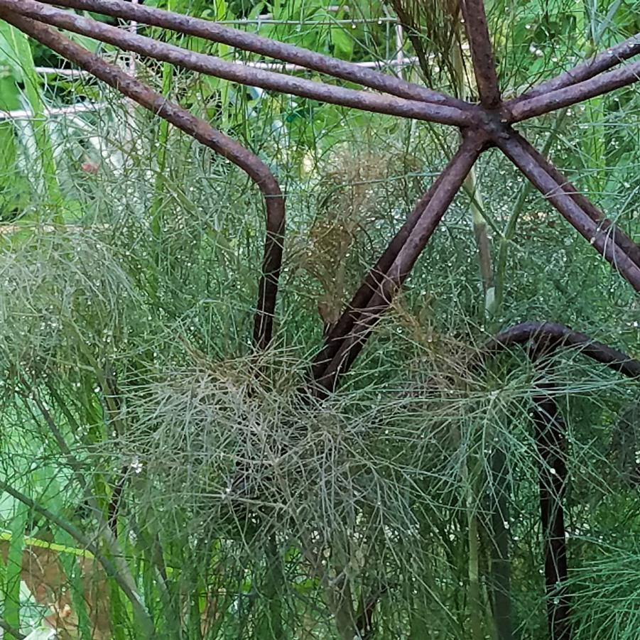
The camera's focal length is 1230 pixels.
Any idea how wide the rusty metal rod at pixel (401, 261) is?
-> 1.2 cm
